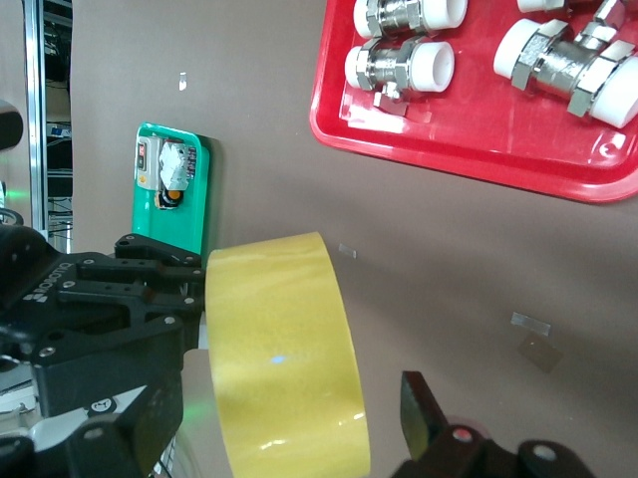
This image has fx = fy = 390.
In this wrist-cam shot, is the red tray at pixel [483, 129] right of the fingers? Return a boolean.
True
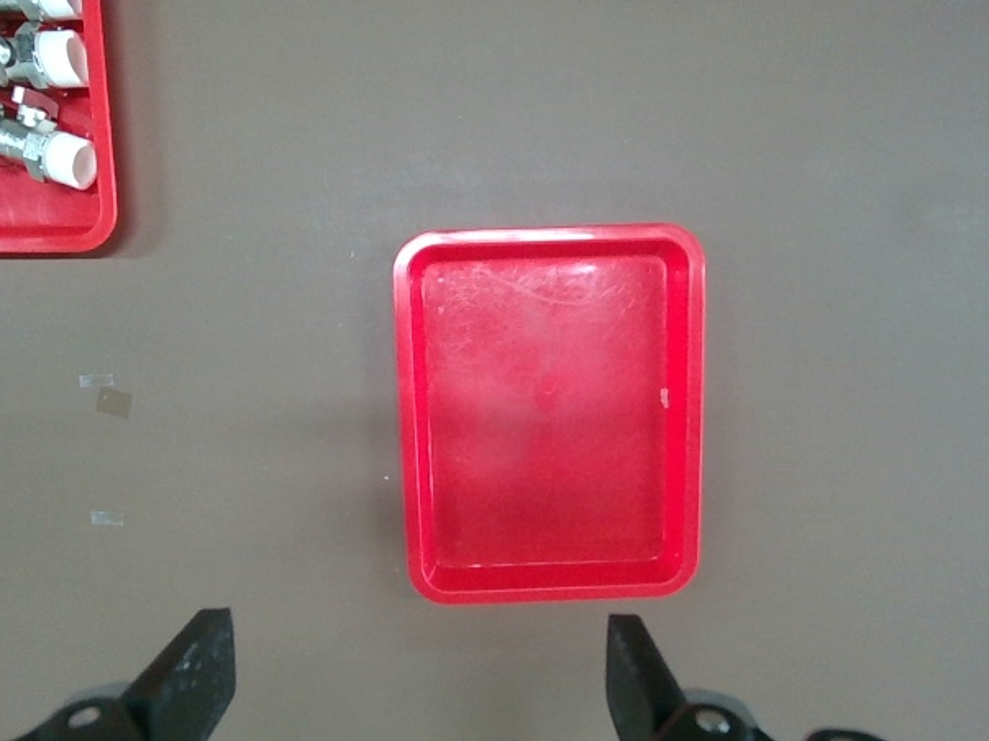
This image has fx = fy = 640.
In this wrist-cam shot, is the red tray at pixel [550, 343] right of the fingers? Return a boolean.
True
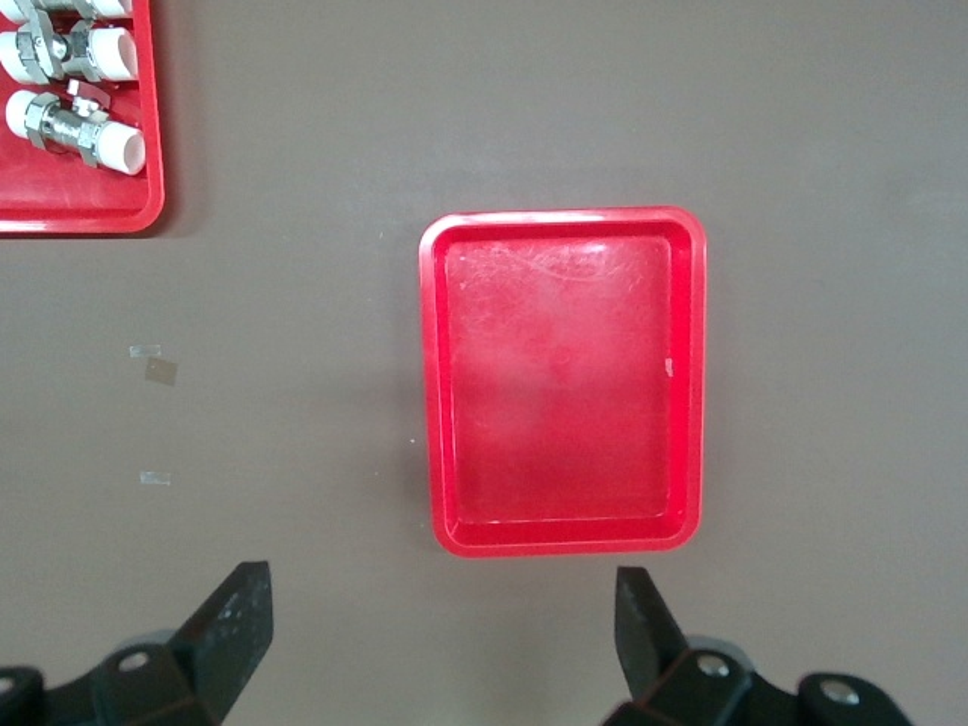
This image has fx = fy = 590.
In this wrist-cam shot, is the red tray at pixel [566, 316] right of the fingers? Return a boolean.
True
